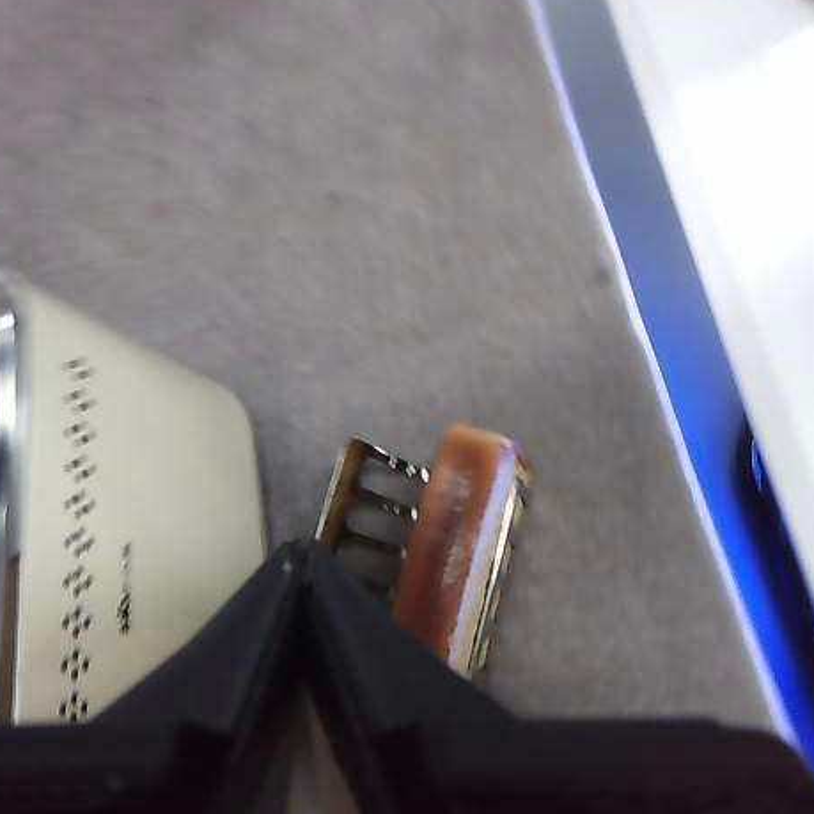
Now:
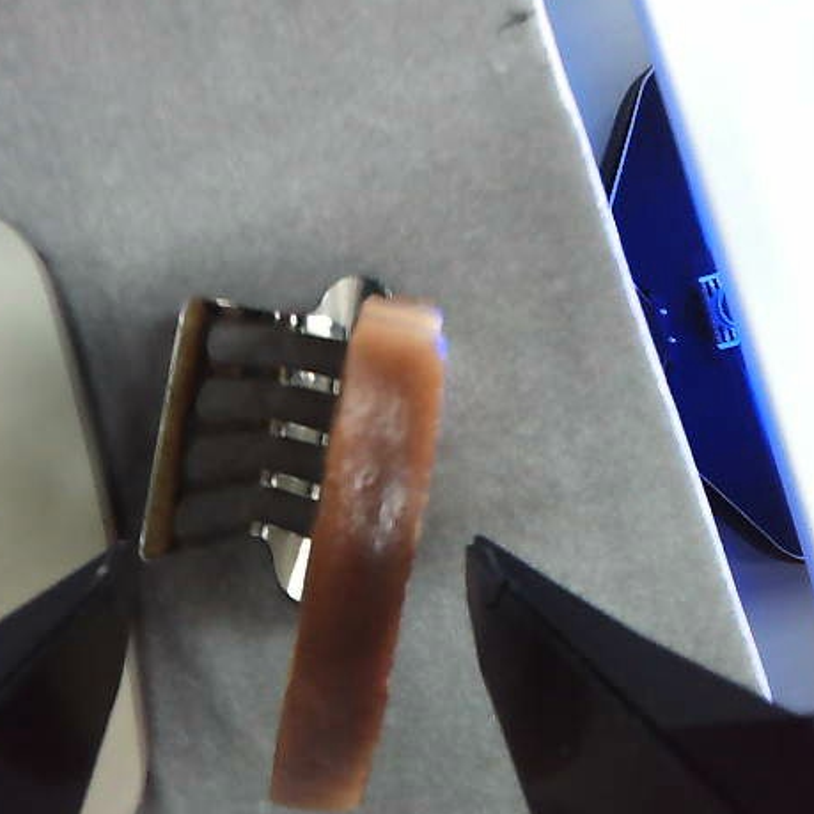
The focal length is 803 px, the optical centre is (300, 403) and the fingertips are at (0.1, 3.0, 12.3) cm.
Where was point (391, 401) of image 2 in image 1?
[465, 471]
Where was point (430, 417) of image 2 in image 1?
[490, 481]
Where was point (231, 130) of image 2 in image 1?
[394, 340]
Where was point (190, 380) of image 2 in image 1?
[345, 501]
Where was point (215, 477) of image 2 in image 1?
[356, 577]
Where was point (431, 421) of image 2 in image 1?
[491, 484]
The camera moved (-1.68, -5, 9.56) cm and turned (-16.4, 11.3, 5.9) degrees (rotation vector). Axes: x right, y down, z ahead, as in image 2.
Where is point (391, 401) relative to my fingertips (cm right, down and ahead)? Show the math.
In image 1: (465, 471)
Lens distortion: small
With the camera's turn undone = (465, 471) rotated by (16.4, -11.3, -5.9) degrees = (299, 230)
Disparity in y = 230 - 401 = -171 px
Pixels from centre = 230 - 403 = -173 px
Depth = (focal length × move down - pixels from centre × move ahead) / disparity = (803 × (-5) - (-173) × 9.56) / (-171) = (-4015 - (-1653.88)) / (-171) = -2361.12 / (-171) = 13.8 cm
Right of the camera = (x - centre x) × depth / focal length = (391 - 300) × 13.8 / 803 = 1.6 cm
Down from the camera = (y - centre y) × depth / focal length = (401 - 403) × 13.8 / 803 = 0.0 cm
Offset = (right, down, depth) - fingertips = (1.6, 0.0, 13.8) - (0.1, 3.0, 12.3) = (1.5, -3.0, 1.5) cm
Would closing now pinch that exact spot? no
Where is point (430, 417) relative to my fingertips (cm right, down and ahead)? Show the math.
In image 1: (490, 481)
Lens distortion: small
With the camera's turn undone = (490, 481) rotated by (16.4, -11.3, -5.9) degrees = (324, 238)
Disparity in y = 238 - 417 = -179 px
Pixels from centre = 238 - 403 = -165 px
Depth = (focal length × move down - pixels from centre × move ahead) / disparity = (803 × (-5) - (-165) × 9.56) / (-179) = (-4015 - (-1577.4)) / (-179) = -2437.6 / (-179) = 13.6 cm
Right of the camera = (x - centre x) × depth / focal length = (430 - 300) × 13.6 / 803 = 2.2 cm
Down from the camera = (y - centre y) × depth / focal length = (417 - 403) × 13.6 / 803 = 0.2 cm
Offset = (right, down, depth) - fingertips = (2.2, 0.2, 13.6) - (0.1, 3.0, 12.3) = (2.1, -2.8, 1.3) cm
Would closing now pinch that exact spot? no
